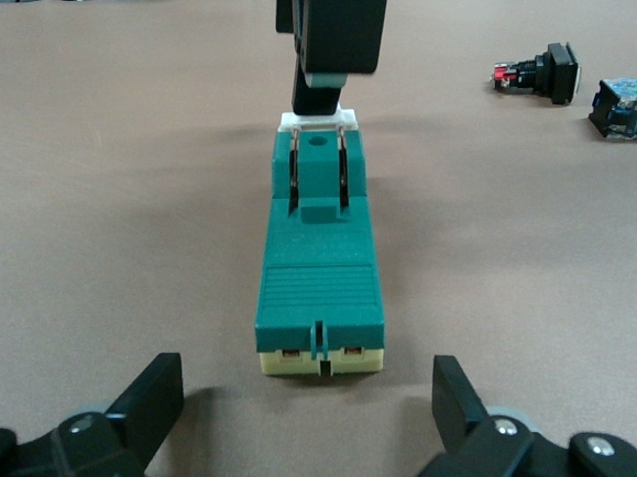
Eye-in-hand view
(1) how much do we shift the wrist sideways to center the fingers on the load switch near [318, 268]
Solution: Right 5 mm.
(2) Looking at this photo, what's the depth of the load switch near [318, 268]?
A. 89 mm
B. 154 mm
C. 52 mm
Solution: B. 154 mm
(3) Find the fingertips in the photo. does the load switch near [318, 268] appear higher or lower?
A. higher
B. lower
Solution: A. higher
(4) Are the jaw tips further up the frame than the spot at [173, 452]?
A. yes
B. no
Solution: A. yes
